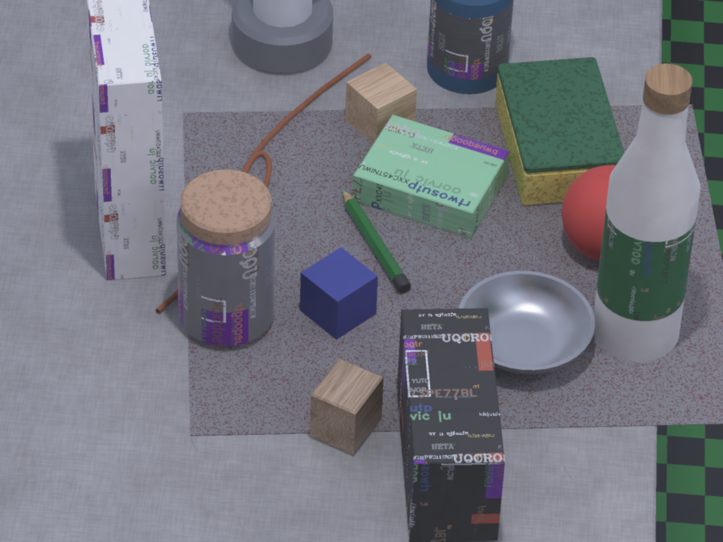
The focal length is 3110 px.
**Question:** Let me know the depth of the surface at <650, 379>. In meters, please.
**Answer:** Around 2.11 metres

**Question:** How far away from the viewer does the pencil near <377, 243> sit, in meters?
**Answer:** Around 2.18 metres

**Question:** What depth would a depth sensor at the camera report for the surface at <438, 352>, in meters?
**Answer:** Around 2.02 metres

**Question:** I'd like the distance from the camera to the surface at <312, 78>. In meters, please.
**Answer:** Around 2.32 metres

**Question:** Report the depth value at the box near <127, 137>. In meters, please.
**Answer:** Around 2.07 metres

